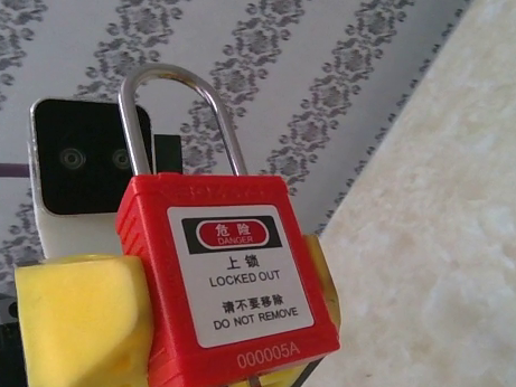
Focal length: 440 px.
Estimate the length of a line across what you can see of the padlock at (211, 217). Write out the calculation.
Actual size: about 3.9 cm
Endpoints: (123, 243), (287, 196)
Size in pixels = sqrt((287 - 123)^2 + (243 - 196)^2) = 171 px
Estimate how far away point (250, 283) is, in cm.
9.4
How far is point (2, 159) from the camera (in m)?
0.567
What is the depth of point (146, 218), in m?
0.088
